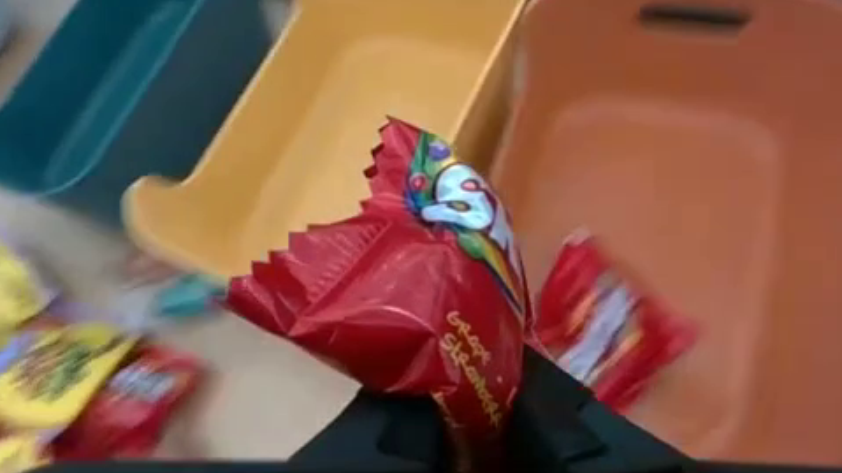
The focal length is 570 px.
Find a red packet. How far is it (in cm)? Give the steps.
Pixel: (614, 336)
Edge pixels: (549, 278), (656, 372)
Apparent size = sqrt((656 - 549)^2 + (372 - 278)^2) = 142 px
Real size ≈ 6.2 cm
Depth = focal length * real size / apparent size = 570 * 6.2 / 142 = 24.9 cm
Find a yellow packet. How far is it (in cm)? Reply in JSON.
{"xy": [11, 456], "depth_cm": 28.1}
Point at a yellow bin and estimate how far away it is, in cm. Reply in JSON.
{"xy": [391, 48], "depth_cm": 36.6}
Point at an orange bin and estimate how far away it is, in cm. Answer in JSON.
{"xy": [700, 143], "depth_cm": 29.5}
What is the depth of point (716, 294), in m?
0.265
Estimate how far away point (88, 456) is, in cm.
29.3
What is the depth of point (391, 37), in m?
0.362
